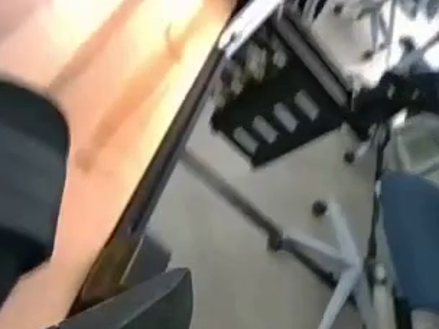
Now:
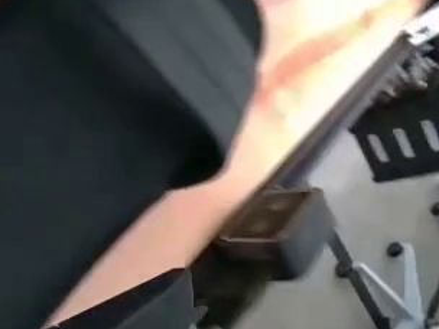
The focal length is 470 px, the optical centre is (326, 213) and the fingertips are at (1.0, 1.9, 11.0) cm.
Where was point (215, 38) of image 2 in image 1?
[12, 156]
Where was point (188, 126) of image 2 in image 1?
[11, 237]
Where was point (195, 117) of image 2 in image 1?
[12, 232]
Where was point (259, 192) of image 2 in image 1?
[108, 242]
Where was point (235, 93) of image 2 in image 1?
[44, 195]
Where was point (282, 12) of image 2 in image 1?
[84, 83]
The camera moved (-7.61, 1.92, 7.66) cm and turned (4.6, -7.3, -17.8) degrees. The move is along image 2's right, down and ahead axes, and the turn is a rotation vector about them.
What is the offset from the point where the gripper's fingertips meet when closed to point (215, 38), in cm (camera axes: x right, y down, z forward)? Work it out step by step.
Same point in image 1: (12, 156)
Lens distortion: small
Corrected for the turn = (12, 156) rotated by (-4.6, 7.3, 17.8) degrees = (118, 119)
Parallax in x = 118 − 215 = -97 px
Pixels from centre = 118 − 326 = -208 px
Depth = (focal length × move right − pixels from centre × move ahead) / parallax = (470 × (-7.61) − (-208) × 7.66) / (-97) = (-3576.7 − (-1593.28)) / (-97) = -1983.42 / (-97) = 20.4 cm
Right of the camera = (x − centre x) × depth / focal length = (215 − 326) × 20.4 / 470 = -4.8 cm
Down from the camera = (y − centre y) × depth / focal length = (38 − 213) × 20.4 / 470 = -7.6 cm
From the fingertips = (right, down, depth) − fingertips = (-4.8, -7.6, 20.4) − (1.0, 1.9, 11.0) = (-5.8, -9.5, 9.4) cm
Is that point where the fingertips would close? no
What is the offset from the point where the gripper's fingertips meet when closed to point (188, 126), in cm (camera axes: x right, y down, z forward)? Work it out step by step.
Same point in image 1: (11, 237)
Lens distortion: small
Corrected for the turn = (11, 237) rotated by (-4.6, 7.3, 17.8) degrees = (92, 189)
Parallax in x = 92 − 188 = -96 px
Pixels from centre = 92 − 326 = -234 px
Depth = (focal length × move right − pixels from centre × move ahead) / parallax = (470 × (-7.61) − (-234) × 7.66) / (-96) = (-3576.7 − (-1792.44)) / (-96) = -1784.26 / (-96) = 18.6 cm
Right of the camera = (x − centre x) × depth / focal length = (188 − 326) × 18.6 / 470 = -5.5 cm
Down from the camera = (y − centre y) × depth / focal length = (126 − 213) × 18.6 / 470 = -3.4 cm
From the fingertips = (right, down, depth) − fingertips = (-5.5, -3.4, 18.6) − (1.0, 1.9, 11.0) = (-6.5, -5.3, 7.6) cm
Is that point where the fingertips would close? no
